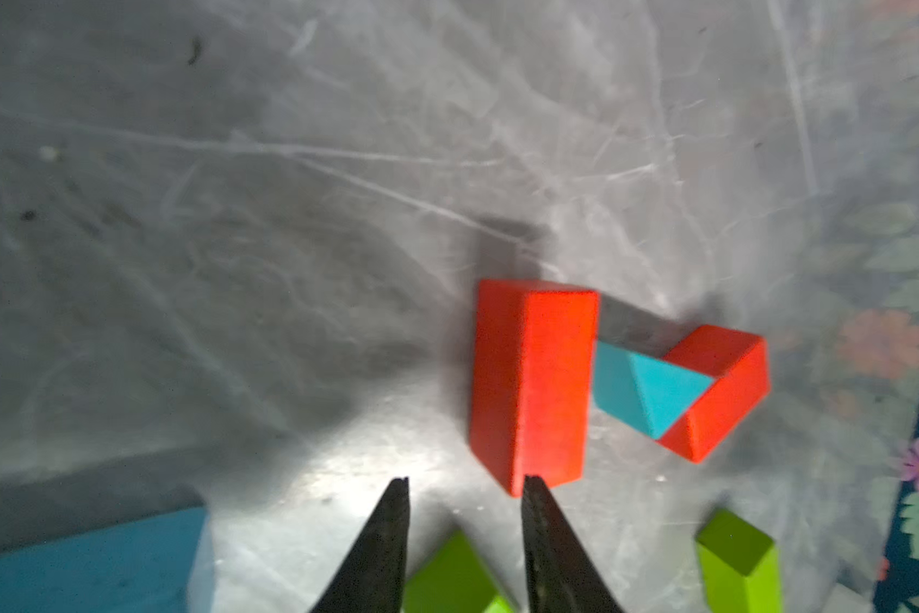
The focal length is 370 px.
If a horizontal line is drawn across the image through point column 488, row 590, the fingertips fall above it.
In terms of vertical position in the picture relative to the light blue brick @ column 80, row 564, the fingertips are further up.
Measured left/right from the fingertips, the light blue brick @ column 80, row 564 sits 8.5 centimeters left.
